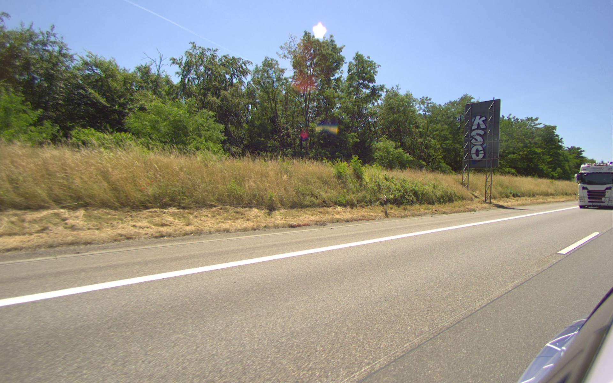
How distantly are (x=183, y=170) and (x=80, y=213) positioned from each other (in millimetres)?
4079

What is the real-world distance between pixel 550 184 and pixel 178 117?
54.8 m

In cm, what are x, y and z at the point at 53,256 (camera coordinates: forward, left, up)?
(682, 536, -141)

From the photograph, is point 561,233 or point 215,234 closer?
point 215,234

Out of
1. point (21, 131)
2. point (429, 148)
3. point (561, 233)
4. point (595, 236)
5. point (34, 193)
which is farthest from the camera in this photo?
point (429, 148)

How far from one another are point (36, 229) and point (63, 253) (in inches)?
73.6

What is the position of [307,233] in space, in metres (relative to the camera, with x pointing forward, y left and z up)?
(10.45, -0.16, -1.44)

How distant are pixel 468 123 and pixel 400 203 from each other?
16228 millimetres

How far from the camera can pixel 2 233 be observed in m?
7.67

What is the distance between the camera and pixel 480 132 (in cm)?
2951

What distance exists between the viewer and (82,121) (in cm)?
2934

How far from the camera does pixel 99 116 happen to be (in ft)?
87.7

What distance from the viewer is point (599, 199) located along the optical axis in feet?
84.4

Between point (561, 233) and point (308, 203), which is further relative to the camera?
point (308, 203)

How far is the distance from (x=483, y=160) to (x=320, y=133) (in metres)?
17.9

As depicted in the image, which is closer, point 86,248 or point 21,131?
point 86,248

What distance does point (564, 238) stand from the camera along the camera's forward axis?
935 centimetres

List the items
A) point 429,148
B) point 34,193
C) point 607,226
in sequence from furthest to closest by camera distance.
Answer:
point 429,148
point 607,226
point 34,193

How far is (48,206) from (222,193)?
5582 mm

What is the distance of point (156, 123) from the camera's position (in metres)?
21.4

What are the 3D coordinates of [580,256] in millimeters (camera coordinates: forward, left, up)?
(6895, -6059, -1441)

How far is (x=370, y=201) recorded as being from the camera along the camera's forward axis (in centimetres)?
1803

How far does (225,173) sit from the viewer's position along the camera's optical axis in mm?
13831
